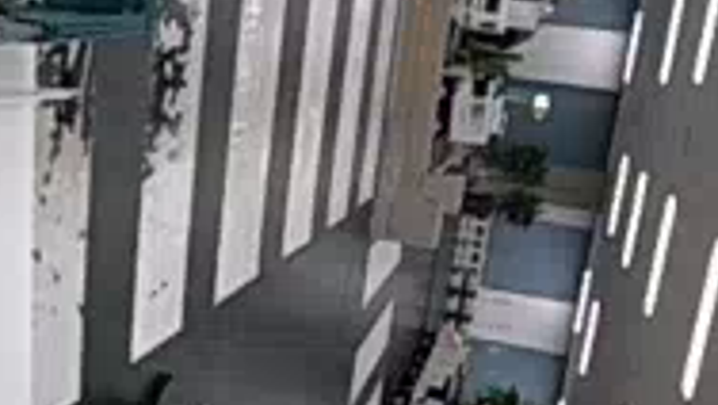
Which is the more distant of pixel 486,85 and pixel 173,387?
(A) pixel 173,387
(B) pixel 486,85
(B)
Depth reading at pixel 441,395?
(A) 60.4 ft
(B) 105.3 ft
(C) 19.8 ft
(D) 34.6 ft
(D)
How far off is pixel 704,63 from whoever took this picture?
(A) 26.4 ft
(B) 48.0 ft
(A)
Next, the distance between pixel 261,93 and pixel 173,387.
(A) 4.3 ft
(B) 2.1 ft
(A)
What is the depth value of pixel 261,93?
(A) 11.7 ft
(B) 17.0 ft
(A)
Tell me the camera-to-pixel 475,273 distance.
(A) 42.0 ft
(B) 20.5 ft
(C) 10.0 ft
(A)
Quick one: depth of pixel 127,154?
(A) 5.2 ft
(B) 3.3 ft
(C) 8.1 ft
(C)
